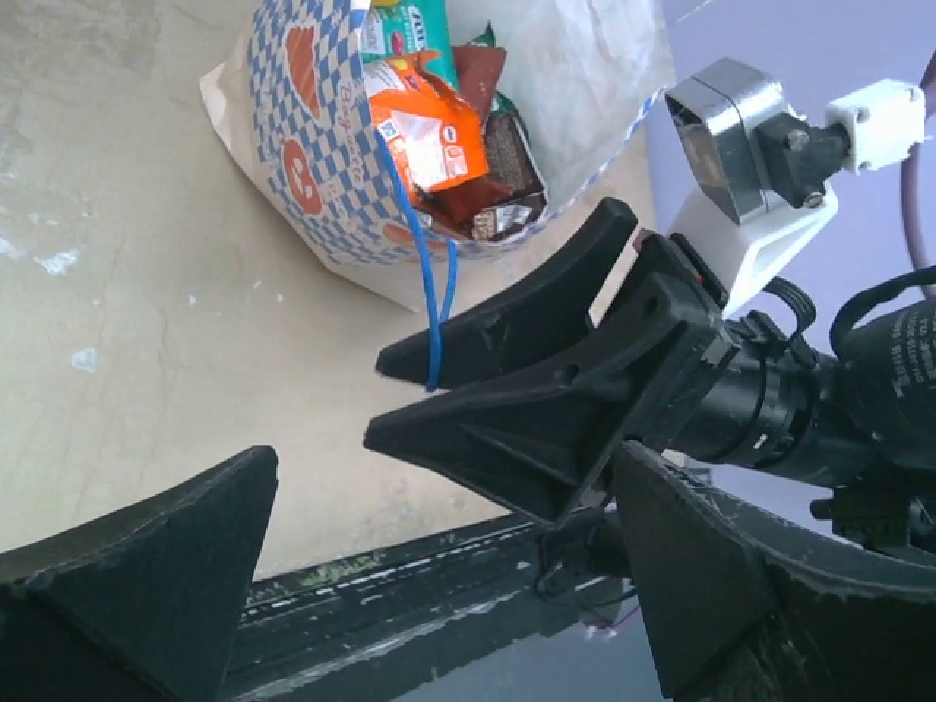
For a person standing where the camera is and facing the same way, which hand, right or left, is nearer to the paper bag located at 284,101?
left
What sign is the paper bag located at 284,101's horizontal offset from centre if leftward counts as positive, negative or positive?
positive
